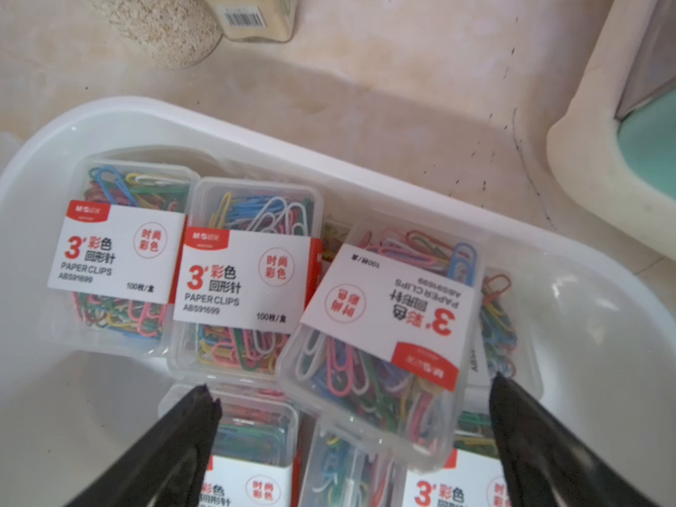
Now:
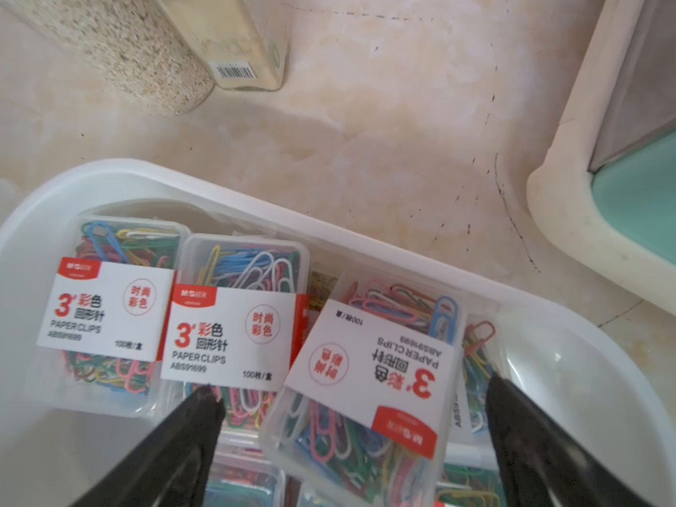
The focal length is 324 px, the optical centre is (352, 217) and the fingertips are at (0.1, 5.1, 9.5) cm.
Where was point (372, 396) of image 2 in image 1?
[391, 333]
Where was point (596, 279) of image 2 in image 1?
[615, 235]
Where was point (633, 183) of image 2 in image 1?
[661, 127]
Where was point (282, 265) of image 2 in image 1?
[296, 210]
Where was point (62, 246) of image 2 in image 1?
[70, 190]
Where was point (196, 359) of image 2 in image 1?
[209, 301]
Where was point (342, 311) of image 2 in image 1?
[358, 255]
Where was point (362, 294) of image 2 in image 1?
[376, 243]
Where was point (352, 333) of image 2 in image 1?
[369, 275]
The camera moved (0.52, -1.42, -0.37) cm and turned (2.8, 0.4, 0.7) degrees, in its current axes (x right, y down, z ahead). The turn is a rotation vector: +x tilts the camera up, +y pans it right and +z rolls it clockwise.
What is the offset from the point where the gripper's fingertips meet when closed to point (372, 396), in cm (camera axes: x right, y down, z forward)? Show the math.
Match in image 1: (391, 333)
Lens distortion: small
Corrected for the turn = (391, 333) rotated by (-2.8, -0.4, -0.7) degrees = (391, 351)
Shift in y = 351 − 396 = -45 px
Pixels from centre = 351 − 217 = 134 px
Depth = (focal length × move down − pixels from centre × move ahead) ÷ shift = (324 × (-1.42) − 134 × (-0.37)) ÷ (-45) = (-460.08 − (-49.58)) ÷ (-45) = -410.5 ÷ (-45) = 9.1 cm
Right of the camera ≈ 0.6 cm
Down from the camera ≈ 4.7 cm
Offset = (right, down, depth) − fingertips = (0.6, 4.7, 9.1) − (0.1, 5.1, 9.5) = (0.5, -0.4, -0.4) cm
Would closing now pinch that exact spot? yes
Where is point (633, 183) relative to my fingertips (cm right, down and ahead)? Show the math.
Match in image 1: (661, 127)
Lens distortion: small
Corrected for the turn = (661, 127) rotated by (-2.8, -0.4, -0.7) degrees = (652, 141)
Shift in y = 141 − 183 = -42 px
Pixels from centre = 141 − 217 = -76 px
Depth = (focal length × move down − pixels from centre × move ahead) ÷ shift = (324 × (-1.42) − (-76) × (-0.37)) ÷ (-42) = (-460.08 − 28.12) ÷ (-42) = -488.2 ÷ (-42) = 11.6 cm
Right of the camera = (x − centre x) × depth ÷ focal length = (633 − 352) × 11.6 ÷ 324 = 10.1 cm
Down from the camera = (y − centre y) × depth ÷ focal length = (183 − 217) × 11.6 ÷ 324 = -1.2 cm
Offset = (right, down, depth) − fingertips = (10.1, -1.2, 11.6) − (0.1, 5.1, 9.5) = (10.0, -6.3, 2.1) cm
Would closing now pinch that exact spot? no
